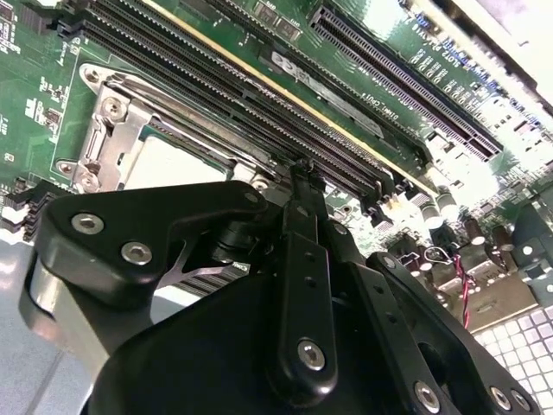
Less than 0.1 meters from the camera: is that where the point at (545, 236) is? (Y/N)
N.
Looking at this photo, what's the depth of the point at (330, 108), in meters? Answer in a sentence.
Looking through the camera, the point at (330, 108) is about 0.111 meters away.
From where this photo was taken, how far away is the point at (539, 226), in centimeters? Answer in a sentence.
The distance between the lens and the point at (539, 226) is 15.7 centimeters.
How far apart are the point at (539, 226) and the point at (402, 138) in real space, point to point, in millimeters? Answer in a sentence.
In the real scene, the point at (539, 226) and the point at (402, 138) are separated by 84 millimeters, point to point.
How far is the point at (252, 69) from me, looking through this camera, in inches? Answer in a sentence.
The camera is separated from the point at (252, 69) by 3.8 inches.
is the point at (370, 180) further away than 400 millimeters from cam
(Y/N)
N.
